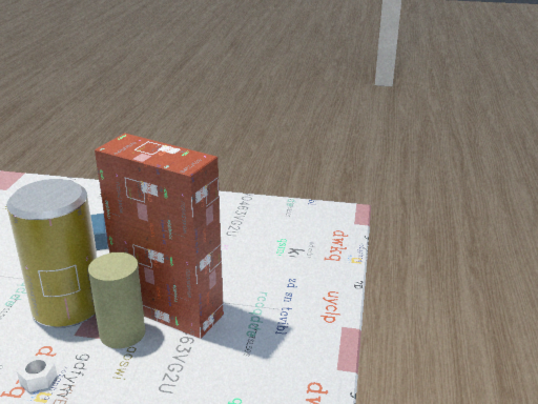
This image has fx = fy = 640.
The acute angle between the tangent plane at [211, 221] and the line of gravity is 0°.
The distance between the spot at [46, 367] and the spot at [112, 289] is 8.1cm.
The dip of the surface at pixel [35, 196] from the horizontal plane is 0°.
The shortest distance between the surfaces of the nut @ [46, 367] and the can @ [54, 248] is 4.4cm.
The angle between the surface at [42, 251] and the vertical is 0°.
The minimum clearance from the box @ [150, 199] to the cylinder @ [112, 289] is 0.6cm.
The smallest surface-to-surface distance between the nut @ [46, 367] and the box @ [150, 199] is 9.0cm.
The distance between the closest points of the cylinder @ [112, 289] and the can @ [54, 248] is 1.5cm.
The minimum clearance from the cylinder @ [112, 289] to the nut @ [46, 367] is 4.7cm.
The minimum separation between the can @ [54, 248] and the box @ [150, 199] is 1.3cm.
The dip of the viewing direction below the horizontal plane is 30°.
